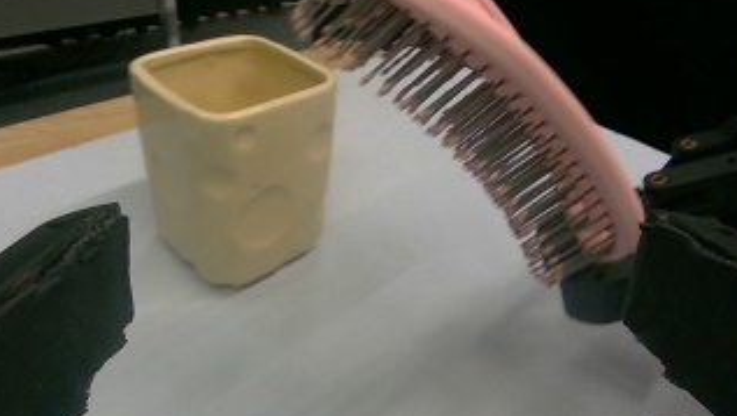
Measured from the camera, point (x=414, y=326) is 28 centimeters away.
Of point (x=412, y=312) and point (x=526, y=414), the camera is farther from point (x=412, y=312).
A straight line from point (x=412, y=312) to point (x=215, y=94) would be 17 centimeters long.
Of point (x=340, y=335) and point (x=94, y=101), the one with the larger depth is point (x=94, y=101).
